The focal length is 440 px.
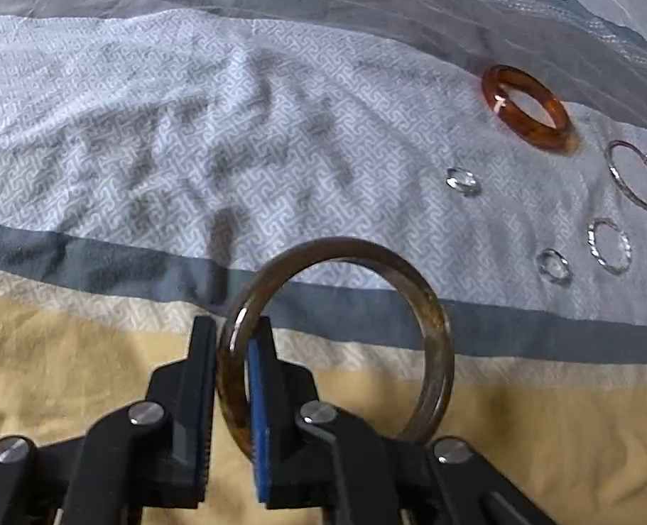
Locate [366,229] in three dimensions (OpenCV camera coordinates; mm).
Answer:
(19, -15, 196)

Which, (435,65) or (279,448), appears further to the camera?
(435,65)

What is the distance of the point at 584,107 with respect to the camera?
29.8cm

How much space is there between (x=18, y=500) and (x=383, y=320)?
0.15 metres

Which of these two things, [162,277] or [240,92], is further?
[240,92]

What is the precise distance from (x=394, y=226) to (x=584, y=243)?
13.0 centimetres

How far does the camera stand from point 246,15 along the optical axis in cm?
26.1

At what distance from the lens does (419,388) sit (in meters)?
0.17

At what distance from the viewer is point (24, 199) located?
0.549 ft

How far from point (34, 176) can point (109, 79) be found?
7.6 centimetres

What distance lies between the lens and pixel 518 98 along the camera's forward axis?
280 millimetres

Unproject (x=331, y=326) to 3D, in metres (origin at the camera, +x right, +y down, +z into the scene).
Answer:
(0.004, 0.026, 0.174)

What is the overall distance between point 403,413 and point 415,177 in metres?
0.12

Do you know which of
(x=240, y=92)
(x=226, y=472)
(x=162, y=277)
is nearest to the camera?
(x=226, y=472)

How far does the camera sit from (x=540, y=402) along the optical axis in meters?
0.18

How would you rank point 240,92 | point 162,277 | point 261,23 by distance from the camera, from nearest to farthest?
point 162,277, point 240,92, point 261,23

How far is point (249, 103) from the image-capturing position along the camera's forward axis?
0.709ft

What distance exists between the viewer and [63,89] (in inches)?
7.93

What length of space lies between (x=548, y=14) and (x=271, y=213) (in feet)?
1.37

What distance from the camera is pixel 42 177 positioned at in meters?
0.17

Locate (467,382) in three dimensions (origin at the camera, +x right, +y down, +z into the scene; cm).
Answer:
(6.2, 5.1, 17.3)

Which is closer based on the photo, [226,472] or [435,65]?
[226,472]

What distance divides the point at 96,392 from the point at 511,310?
0.598 ft
